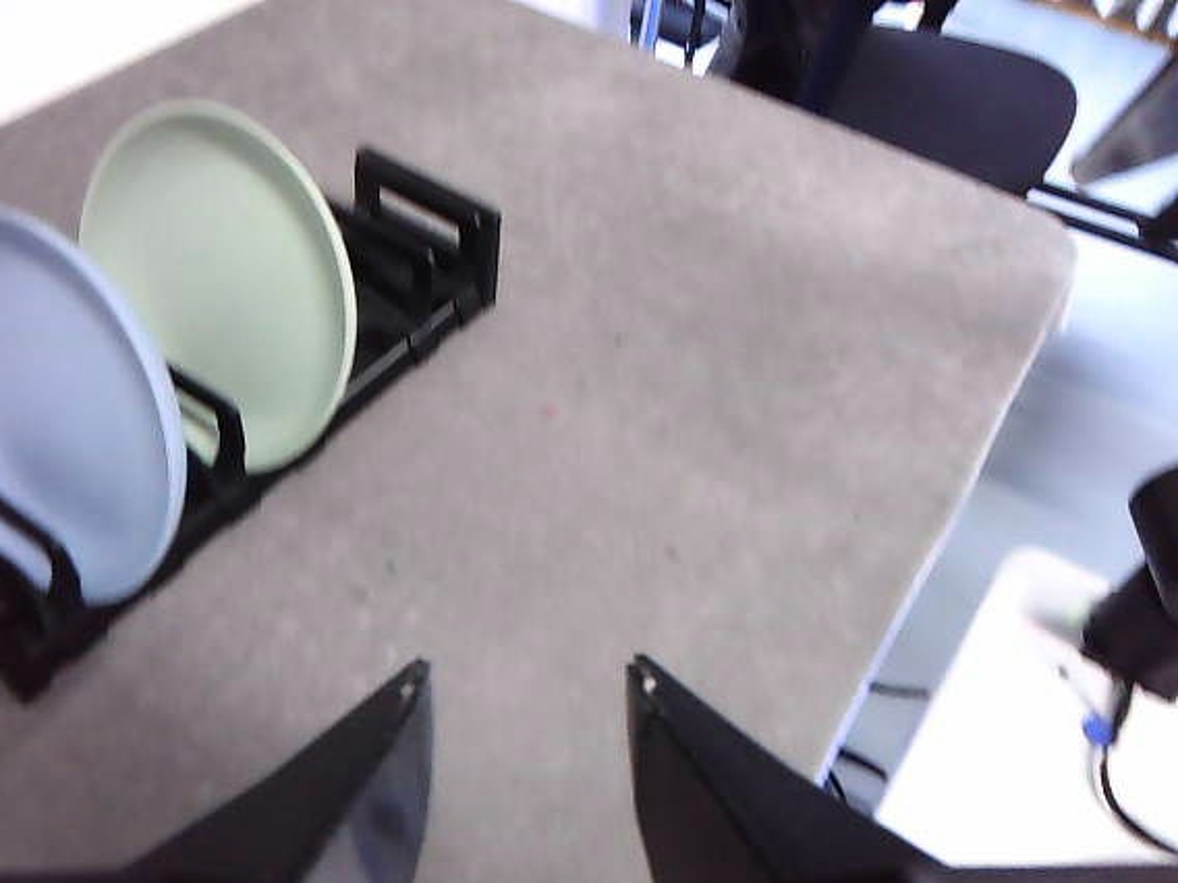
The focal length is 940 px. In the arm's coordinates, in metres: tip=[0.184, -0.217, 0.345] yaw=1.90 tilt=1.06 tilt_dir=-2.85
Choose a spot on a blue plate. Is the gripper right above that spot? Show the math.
Blue plate: at (42, 399)
Spot straight below the gripper: below the picture
Offset right in the picture: about -0.232 m
Offset up in the picture: about 0.282 m
Picture right, in the arm's axes = (cos(yaw), sin(yaw)) = (cos(1.90), sin(1.90)) = (-0.323, 0.946)
Picture up, in the arm's axes = (-sin(yaw), cos(yaw)) = (-0.946, -0.323)
Move = offset right * picture right + offset up * picture up = -0.232 * (-0.323, 0.946) + 0.282 * (-0.946, -0.323) = (-0.192, -0.311) m
Goal = tip + move = (0.184, -0.217) + (-0.192, -0.311) = (-0.008, -0.528) m
Length of the move = sqrt((-0.192)^2 + (-0.311)^2) = 0.365 m
Lined up (within 0.02 m)? 0.365 >= 0.02, so no
